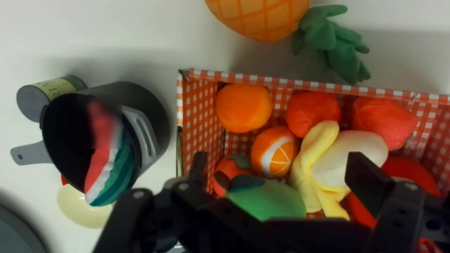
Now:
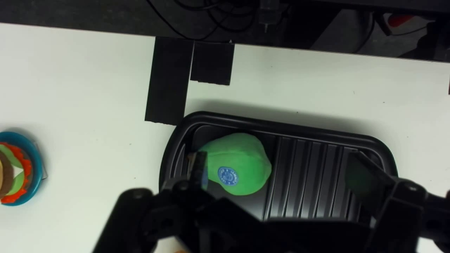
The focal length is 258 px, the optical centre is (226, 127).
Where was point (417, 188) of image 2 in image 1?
on the gripper
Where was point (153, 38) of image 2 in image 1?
out of view
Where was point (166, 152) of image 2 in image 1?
out of view
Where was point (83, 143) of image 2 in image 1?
out of view
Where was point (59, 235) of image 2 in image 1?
out of view
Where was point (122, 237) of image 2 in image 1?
on the gripper
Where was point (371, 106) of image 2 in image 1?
out of view
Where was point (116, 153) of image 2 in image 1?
out of view
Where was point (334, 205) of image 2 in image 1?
out of view
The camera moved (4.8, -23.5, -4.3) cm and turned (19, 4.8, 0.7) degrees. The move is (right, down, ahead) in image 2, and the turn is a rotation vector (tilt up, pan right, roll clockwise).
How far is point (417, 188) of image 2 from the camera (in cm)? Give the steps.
Match in image 1: it moves with the camera, so can't triangulate
Depth by eye: about 11.4 cm
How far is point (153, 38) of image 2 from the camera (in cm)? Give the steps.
Match in image 1: out of view, so can't triangulate
Depth by eye: about 32.5 cm
